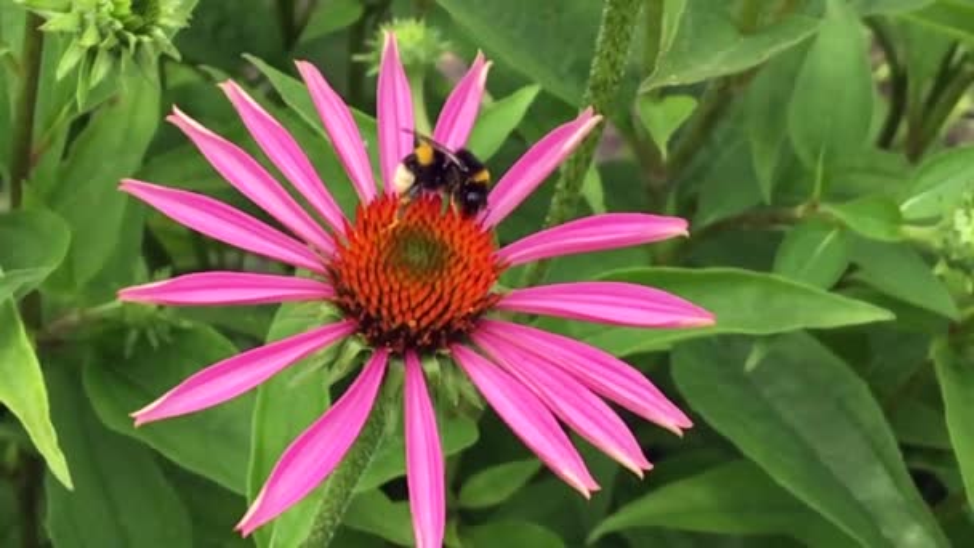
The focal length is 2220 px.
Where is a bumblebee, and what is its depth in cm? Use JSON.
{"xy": [444, 175], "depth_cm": 43.3}
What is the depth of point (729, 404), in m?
0.537
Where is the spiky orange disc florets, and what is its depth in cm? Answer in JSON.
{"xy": [414, 273], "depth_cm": 42.4}
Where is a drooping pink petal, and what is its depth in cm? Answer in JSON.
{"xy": [239, 374], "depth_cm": 40.4}
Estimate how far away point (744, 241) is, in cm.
63.6
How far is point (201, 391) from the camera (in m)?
0.399
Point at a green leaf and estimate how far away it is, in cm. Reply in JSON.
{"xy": [734, 306], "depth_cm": 48.0}
